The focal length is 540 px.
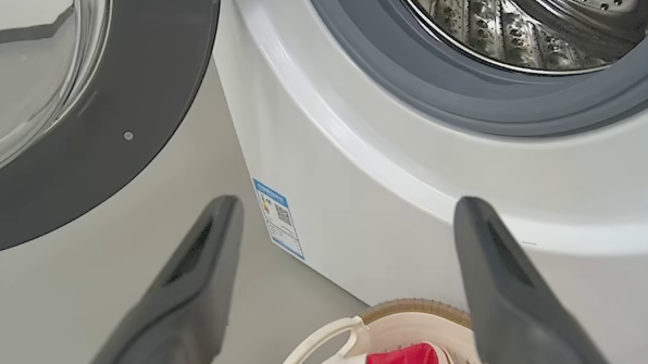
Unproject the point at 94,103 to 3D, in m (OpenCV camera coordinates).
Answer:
(-0.200, -0.069, 0.458)

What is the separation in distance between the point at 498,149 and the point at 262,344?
39.8 centimetres

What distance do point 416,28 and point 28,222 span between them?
0.394 metres

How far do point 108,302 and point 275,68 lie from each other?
435 millimetres

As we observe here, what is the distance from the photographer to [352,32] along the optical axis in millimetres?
441

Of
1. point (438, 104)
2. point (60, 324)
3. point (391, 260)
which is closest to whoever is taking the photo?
point (438, 104)

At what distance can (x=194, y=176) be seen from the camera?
95.1 cm

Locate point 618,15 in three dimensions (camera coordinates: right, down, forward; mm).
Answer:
(355, -200, 614)

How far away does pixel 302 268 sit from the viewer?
2.429 ft

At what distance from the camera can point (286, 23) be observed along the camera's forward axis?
493mm

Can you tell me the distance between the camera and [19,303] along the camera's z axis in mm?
775

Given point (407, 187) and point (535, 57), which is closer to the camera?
point (407, 187)

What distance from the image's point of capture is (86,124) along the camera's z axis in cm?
46.5

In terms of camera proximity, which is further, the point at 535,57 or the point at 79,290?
the point at 79,290

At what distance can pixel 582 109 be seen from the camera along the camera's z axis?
1.041 ft

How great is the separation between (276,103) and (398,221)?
0.175 m

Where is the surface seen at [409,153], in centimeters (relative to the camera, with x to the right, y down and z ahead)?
(7.4, -2.5, 46.3)

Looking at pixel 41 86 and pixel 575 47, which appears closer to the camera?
pixel 41 86

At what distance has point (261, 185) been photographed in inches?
27.09

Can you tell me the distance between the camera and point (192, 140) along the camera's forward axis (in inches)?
40.63

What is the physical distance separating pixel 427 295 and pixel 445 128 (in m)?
0.192

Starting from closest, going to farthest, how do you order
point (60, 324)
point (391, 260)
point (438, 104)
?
point (438, 104) < point (391, 260) < point (60, 324)

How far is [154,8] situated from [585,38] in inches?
19.41
